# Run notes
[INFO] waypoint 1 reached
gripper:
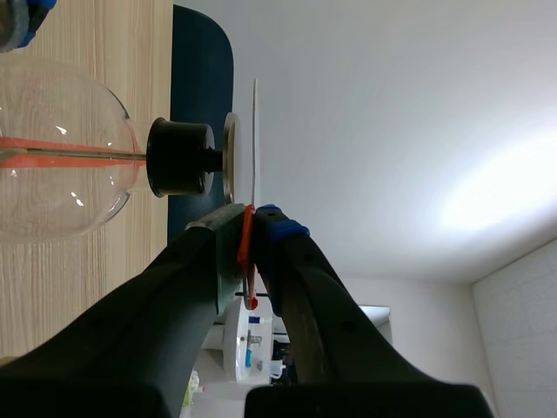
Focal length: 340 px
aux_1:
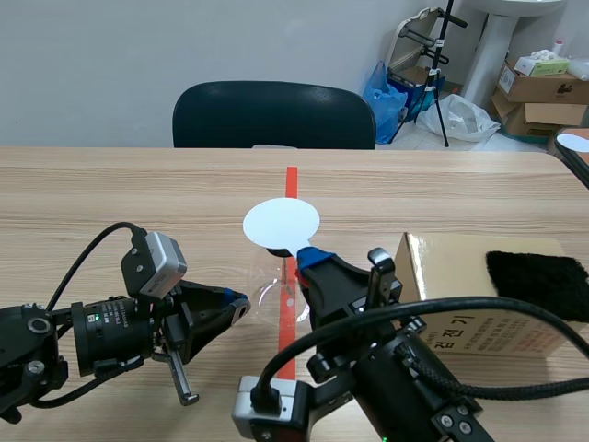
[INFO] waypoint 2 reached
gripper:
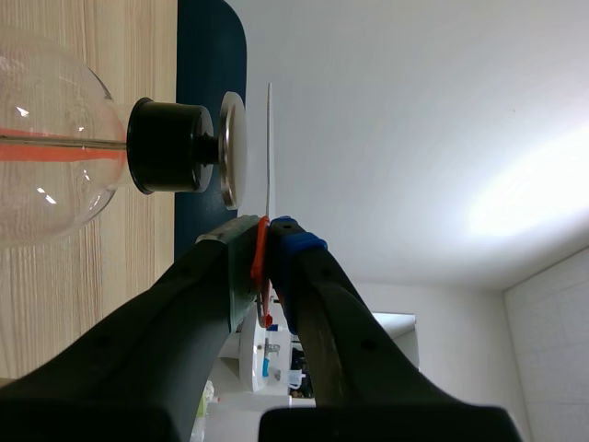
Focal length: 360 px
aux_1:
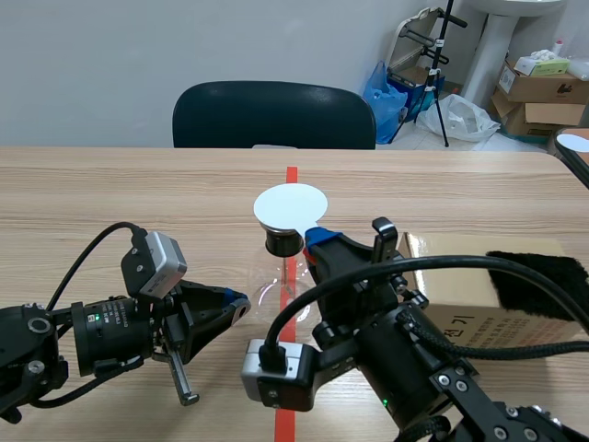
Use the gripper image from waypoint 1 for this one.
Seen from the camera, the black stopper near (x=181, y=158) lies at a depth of 15.6 centimeters.
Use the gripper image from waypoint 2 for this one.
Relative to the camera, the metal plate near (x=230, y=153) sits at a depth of 13.4 centimeters.
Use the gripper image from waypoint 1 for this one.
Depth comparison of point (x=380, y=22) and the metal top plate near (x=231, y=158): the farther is point (x=380, y=22).
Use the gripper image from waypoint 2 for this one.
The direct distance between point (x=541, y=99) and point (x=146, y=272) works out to 119.4 centimeters.
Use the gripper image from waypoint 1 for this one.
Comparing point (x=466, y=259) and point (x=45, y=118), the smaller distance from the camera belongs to point (x=45, y=118).
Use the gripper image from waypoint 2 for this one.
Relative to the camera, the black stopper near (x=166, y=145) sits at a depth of 13.4 centimeters.
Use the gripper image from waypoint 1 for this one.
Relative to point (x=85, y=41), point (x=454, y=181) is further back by 117.1 centimeters.
